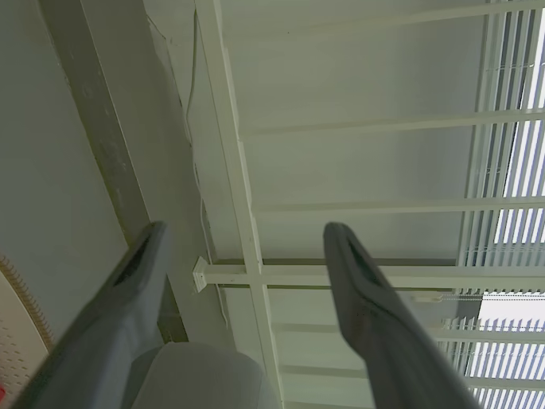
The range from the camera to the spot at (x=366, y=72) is 94 centimeters.
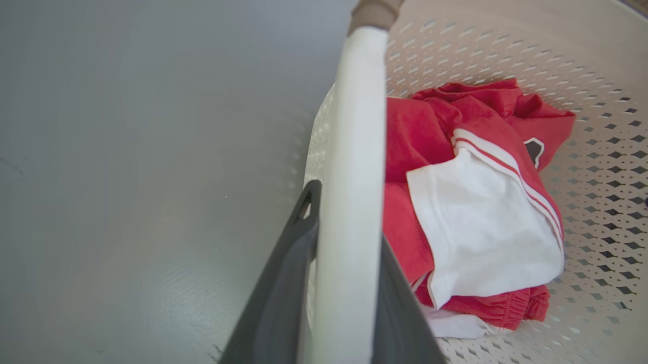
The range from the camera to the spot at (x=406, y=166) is 14 centimeters.
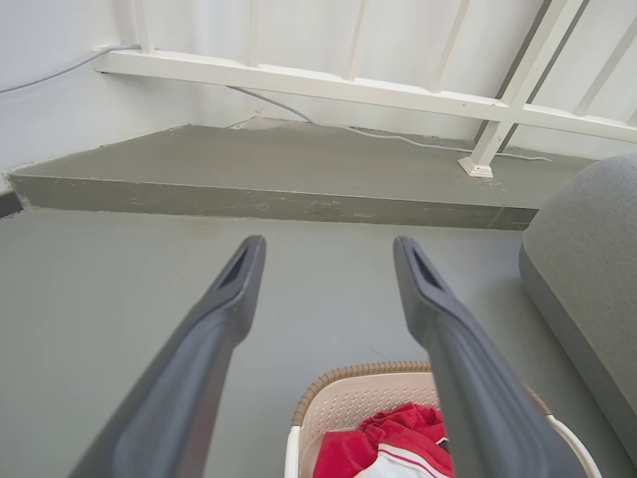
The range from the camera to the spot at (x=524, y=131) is 97 centimeters.
